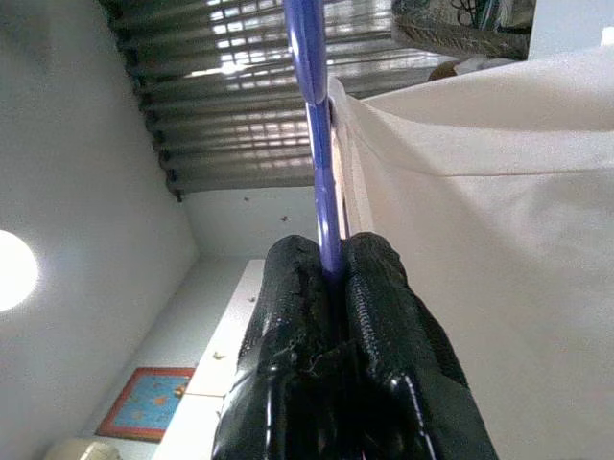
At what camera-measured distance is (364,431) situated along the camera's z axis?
0.198 feet

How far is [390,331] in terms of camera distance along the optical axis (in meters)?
0.06

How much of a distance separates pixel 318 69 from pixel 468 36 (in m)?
1.20

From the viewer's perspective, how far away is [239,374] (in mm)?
61

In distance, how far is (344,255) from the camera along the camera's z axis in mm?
83

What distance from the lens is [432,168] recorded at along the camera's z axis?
0.574 ft

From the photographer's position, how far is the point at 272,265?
8.2cm

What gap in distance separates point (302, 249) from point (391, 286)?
2.2 cm

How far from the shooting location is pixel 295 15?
71 millimetres

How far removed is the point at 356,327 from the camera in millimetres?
66

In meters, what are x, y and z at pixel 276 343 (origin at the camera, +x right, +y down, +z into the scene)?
(-0.005, 0.018, 0.060)

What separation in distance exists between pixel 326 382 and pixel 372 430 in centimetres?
1.0

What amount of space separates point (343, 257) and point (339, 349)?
23 millimetres

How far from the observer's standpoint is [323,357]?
60 mm

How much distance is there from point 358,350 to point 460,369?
0.02 meters

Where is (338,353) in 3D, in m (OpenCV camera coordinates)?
(0.005, 0.020, 0.063)

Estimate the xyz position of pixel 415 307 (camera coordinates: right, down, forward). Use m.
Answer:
(0.019, 0.014, 0.068)
